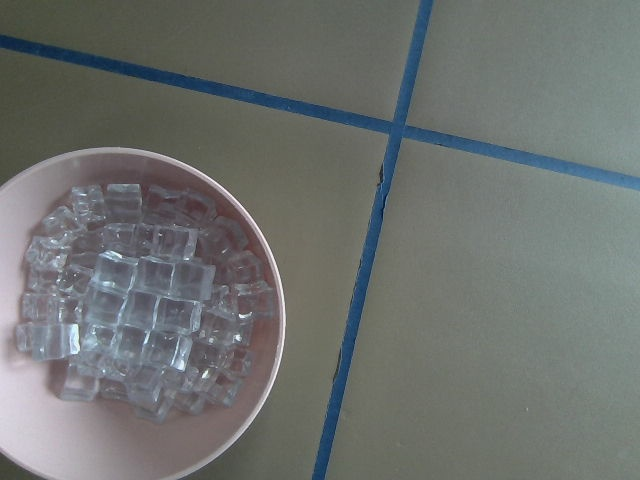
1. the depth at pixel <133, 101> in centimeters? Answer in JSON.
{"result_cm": 36.5}
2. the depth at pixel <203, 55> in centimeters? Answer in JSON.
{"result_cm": 36.5}
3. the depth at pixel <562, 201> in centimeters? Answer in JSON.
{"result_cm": 37.1}
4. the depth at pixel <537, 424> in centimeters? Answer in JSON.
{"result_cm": 37.3}
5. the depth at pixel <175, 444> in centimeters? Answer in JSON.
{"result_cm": 30.6}
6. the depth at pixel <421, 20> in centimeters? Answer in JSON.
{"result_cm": 36.7}
